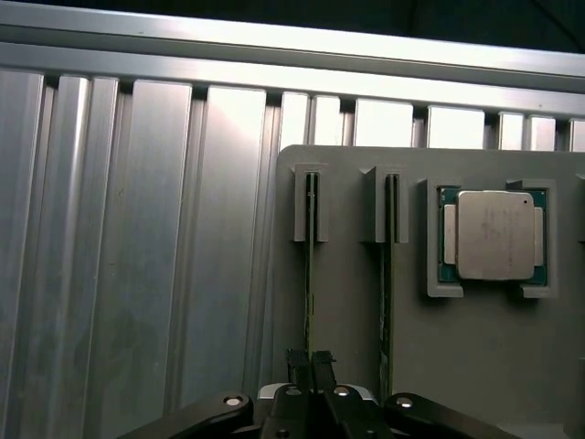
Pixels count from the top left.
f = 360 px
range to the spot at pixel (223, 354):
18.5 cm
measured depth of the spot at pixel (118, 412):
18.3 cm
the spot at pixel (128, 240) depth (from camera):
18.8 cm
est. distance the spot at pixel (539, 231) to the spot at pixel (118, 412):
23.0 cm
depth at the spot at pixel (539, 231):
17.3 cm
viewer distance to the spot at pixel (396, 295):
18.2 cm
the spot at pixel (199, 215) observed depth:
18.9 cm
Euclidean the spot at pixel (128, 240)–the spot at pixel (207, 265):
4.4 cm
